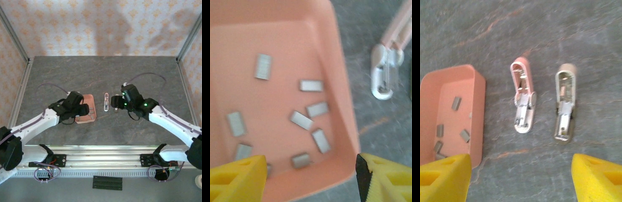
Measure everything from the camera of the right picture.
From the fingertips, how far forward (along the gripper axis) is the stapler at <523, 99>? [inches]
6.4
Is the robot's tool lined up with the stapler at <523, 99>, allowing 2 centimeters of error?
no
